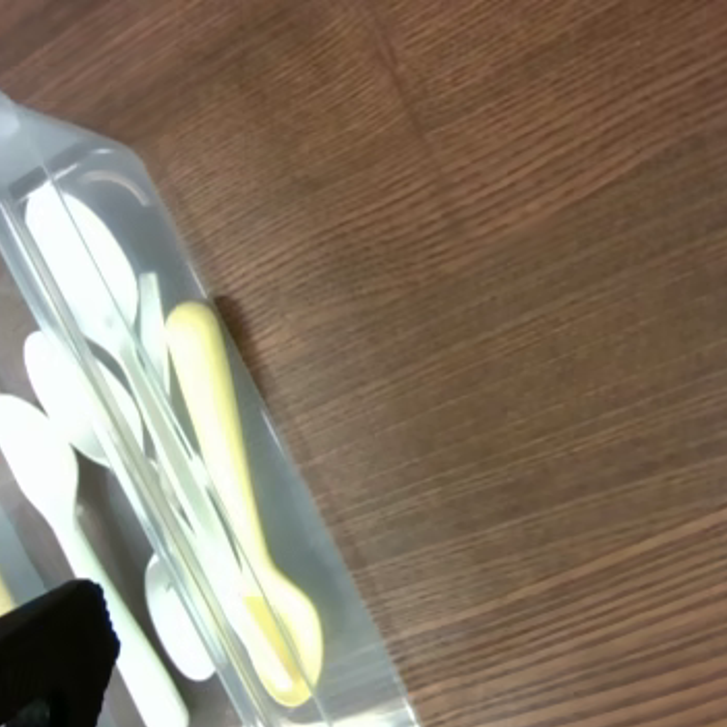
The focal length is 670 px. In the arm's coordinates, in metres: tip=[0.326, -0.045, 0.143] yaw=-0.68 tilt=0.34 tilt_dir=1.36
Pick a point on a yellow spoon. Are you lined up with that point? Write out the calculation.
Yellow spoon: at (195, 338)
Going straight down, the gripper lands at: (503, 412)
Offset right in the image ≈ -0.113 m
Offset up in the image ≈ 0.025 m
Image right, in the arm's axes = (cos(yaw), sin(yaw)) = (cos(-0.68), sin(-0.68)) = (0.778, -0.629)
Image up, in the arm's axes = (-sin(yaw), cos(yaw)) = (0.629, 0.778)
Move = offset right × image right + offset up × image up = -0.113 × (0.778, -0.629) + 0.025 × (0.629, 0.778) = (-0.072, 0.091) m
Goal = tip + move = (0.326, -0.045) + (-0.072, 0.091) = (0.254, 0.046) m
Distance to move = √((-0.072)² + 0.091²) = 0.116 m
Lined up (within 0.02 m)? 0.116 ≥ 0.02, so no
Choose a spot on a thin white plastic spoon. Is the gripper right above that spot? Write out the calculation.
Thin white plastic spoon: at (38, 454)
Going straight down, the gripper lands at: (503, 412)
Offset right in the image ≈ -0.184 m
Offset up in the image ≈ -0.023 m
Image right, in the arm's axes = (cos(yaw), sin(yaw)) = (cos(-0.68), sin(-0.68)) = (0.778, -0.629)
Image up, in the arm's axes = (-sin(yaw), cos(yaw)) = (0.629, 0.778)
Move = offset right × image right + offset up × image up = -0.184 × (0.778, -0.629) + (-0.023) × (0.629, 0.778) = (-0.158, 0.098) m
Goal = tip + move = (0.326, -0.045) + (-0.158, 0.098) = (0.168, 0.053) m
Distance to move = √((-0.158)² + 0.098²) = 0.186 m
Lined up (within 0.02 m)? 0.186 ≥ 0.02, so no
